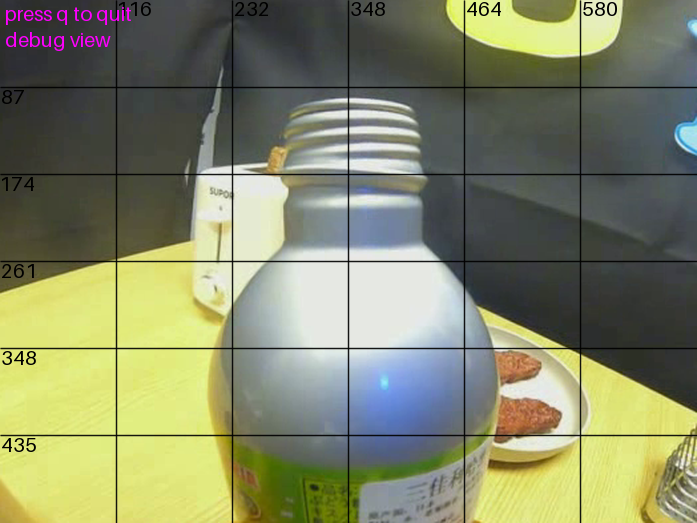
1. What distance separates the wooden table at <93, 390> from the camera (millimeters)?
331 mm.
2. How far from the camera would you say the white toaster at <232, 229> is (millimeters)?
426 mm.
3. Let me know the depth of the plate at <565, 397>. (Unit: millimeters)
350 mm.
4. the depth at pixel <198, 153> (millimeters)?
1064 mm.
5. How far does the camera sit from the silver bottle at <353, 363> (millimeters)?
70 mm.
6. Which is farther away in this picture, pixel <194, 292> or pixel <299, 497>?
Pixel <194, 292>.
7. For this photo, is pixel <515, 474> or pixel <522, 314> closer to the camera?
Pixel <515, 474>.
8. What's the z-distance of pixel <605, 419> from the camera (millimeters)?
344 mm.
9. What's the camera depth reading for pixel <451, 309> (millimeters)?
81 mm.
